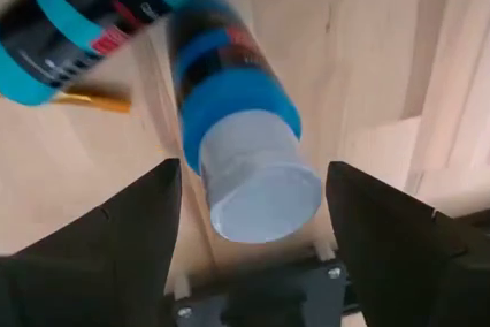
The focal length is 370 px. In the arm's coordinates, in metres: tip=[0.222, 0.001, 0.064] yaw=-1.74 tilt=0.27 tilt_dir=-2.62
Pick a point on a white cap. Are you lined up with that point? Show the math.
White cap: at (263, 187)
Where the gripper would land: (218, 85)
Gap right in the picture ≈ -0.006 m, after correcting for the viewing angle (in raw pixels, the point is right of the landing spot)
Gap up in the picture ≈ 0.022 m, after correcting for the viewing angle (in raw pixels, the point is below the landing spot)
Picture right, in the arm's axes = (cos(yaw), sin(yaw)) = (cos(-1.74), sin(-1.74)) = (-0.168, -0.986)
Picture up, in the arm's axes = (-sin(yaw), cos(yaw)) = (0.986, -0.168)
Move = gap right × picture right + gap up × picture up = -0.006 × (-0.168, -0.986) + 0.022 × (0.986, -0.168) = (0.023, 0.002) m
Goal = tip + move = (0.222, 0.001) + (0.023, 0.002) = (0.245, 0.003) m
Length of the move = √(0.023² + 0.002²) = 0.023 m
Lined up (within 0.02 m)? 0.023 ≥ 0.02, so no
